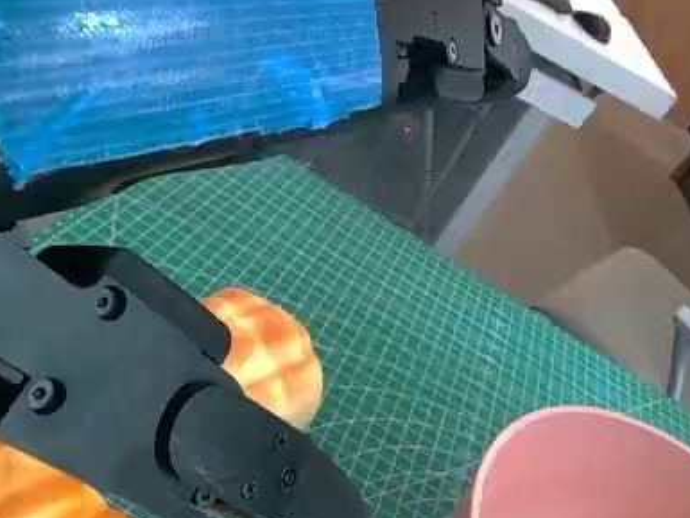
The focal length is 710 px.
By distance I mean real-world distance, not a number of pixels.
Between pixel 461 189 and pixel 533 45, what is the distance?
1.840ft

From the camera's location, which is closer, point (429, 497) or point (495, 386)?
point (429, 497)

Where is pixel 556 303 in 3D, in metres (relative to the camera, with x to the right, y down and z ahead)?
(0.351, 0.074, 1.143)

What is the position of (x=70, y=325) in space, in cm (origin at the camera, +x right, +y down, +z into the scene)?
(-3.1, 0.7, 8.2)

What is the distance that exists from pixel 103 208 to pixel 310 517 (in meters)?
0.33

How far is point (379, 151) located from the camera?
168.7 cm

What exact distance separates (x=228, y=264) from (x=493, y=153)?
1.29 m

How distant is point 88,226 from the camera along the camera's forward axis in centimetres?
39.2

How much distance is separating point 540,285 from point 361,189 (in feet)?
2.29

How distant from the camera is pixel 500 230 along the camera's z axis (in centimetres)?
223.0

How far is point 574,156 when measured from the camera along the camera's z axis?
3.06m

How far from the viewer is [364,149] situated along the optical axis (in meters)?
1.69

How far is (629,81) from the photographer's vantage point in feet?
3.83

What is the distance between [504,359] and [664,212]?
2.94 meters

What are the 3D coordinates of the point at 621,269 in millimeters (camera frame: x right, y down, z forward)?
(543, 21, 1345)

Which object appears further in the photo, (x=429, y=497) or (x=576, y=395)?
(x=576, y=395)

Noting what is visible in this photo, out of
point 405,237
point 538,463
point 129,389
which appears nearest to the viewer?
point 129,389

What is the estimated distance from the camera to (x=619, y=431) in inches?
12.49

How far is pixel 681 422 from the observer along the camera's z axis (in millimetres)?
517

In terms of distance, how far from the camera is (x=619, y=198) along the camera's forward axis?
9.672 ft

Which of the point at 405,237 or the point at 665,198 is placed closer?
the point at 405,237

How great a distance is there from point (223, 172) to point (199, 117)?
43.0 centimetres

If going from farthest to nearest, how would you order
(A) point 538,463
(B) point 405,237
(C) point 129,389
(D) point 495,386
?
(B) point 405,237 → (D) point 495,386 → (A) point 538,463 → (C) point 129,389
